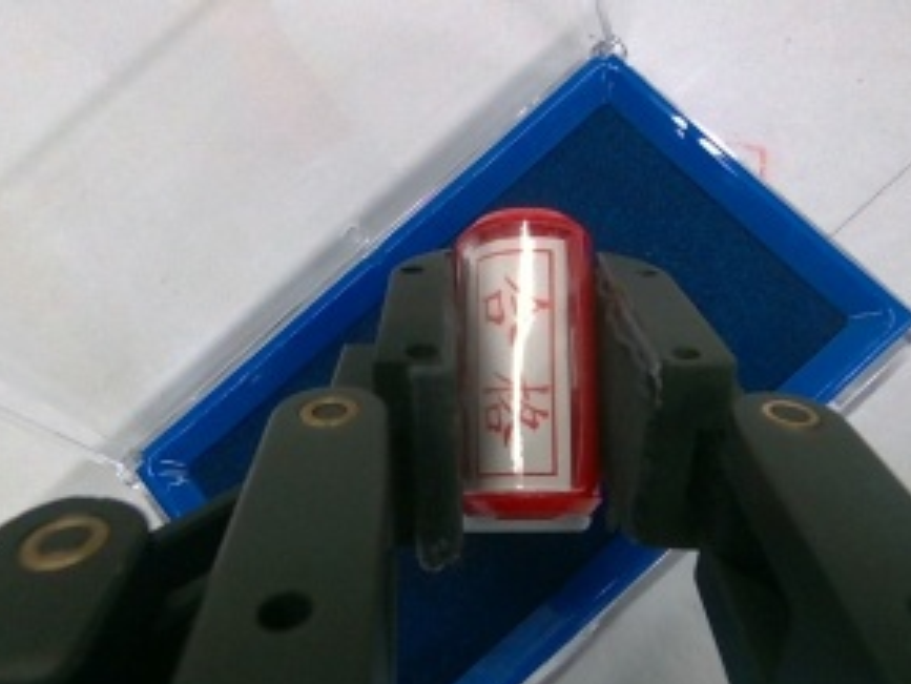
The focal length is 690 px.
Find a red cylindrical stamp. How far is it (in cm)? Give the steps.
Location: (524, 247)
Opposite edges: (522, 209), (534, 517)
Apparent span = √((534 − 522)² + (517 − 209)²) = 308 px
Real span ≈ 4.8 cm
Depth = focal length × real span ÷ apparent span = 690 × 4.8 ÷ 308 = 10.8 cm
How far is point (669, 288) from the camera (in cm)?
10.1
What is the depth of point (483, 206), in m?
0.143
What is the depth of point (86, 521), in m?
0.065
